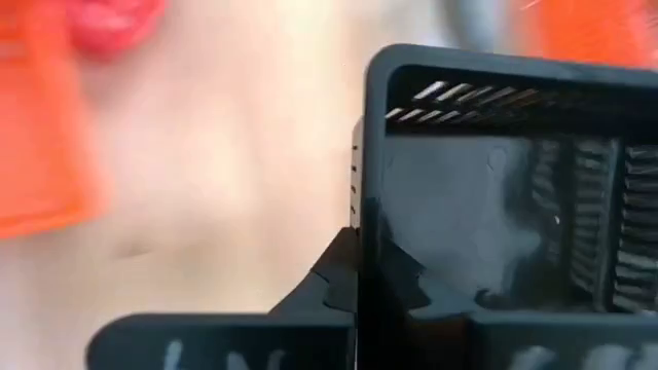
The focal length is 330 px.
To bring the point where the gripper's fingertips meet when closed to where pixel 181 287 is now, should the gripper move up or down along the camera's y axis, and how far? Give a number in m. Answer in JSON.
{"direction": "down", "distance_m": 0.049}

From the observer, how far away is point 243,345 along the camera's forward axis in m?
0.035

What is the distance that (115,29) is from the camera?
22.3cm

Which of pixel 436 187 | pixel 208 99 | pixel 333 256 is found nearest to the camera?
pixel 333 256

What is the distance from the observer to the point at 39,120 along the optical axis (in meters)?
0.194

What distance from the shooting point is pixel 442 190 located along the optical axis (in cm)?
15.1

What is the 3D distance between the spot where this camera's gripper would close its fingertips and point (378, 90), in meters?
0.050

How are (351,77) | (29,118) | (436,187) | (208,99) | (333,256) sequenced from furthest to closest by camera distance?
(351,77) → (208,99) → (29,118) → (436,187) → (333,256)

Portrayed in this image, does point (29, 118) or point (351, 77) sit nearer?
point (29, 118)

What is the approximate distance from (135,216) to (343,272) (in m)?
0.193

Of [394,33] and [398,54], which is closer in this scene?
[398,54]

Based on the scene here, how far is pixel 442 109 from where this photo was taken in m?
0.127

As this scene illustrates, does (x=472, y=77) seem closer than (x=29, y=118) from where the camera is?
Yes

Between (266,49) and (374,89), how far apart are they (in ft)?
0.790

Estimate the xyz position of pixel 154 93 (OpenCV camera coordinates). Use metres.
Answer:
(-0.123, -0.066, 0.233)

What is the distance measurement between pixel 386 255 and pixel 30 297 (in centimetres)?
20.8

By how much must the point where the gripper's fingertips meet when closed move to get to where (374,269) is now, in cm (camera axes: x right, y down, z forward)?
(0.0, 0.1, -3.0)

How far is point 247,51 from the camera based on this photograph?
0.280 m

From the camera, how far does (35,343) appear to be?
7.00 inches

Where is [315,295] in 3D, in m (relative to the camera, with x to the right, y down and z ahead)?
(-0.003, 0.020, 0.061)

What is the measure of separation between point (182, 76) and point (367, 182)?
220 mm

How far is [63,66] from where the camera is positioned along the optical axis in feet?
0.672

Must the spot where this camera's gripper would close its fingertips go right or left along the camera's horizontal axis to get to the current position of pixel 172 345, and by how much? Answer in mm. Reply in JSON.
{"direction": "left", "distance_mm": 27}

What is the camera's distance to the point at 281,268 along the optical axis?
0.267m

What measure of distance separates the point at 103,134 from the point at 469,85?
0.217 m

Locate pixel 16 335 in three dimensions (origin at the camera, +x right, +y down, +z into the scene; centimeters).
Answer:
(-16.5, 7.9, 17.5)

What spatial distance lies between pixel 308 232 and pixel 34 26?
228 millimetres
